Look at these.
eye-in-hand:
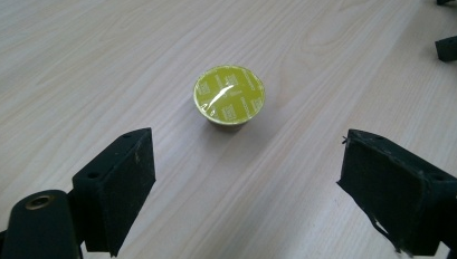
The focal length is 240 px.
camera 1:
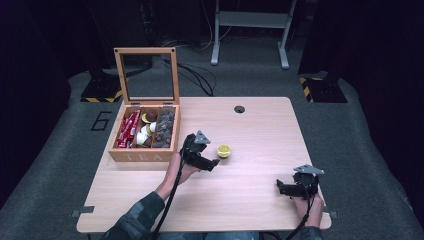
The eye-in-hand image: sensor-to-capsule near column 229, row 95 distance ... 7.0in
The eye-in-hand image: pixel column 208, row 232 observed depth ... 6.6in
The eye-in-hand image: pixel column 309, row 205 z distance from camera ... 7.0in
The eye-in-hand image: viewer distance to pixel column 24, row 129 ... 8.0in
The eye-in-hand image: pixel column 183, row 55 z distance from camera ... 9.7in
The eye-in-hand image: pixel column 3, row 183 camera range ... 7.2in
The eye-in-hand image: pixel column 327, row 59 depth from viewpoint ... 9.7in
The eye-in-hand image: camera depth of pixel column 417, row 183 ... 2.6in
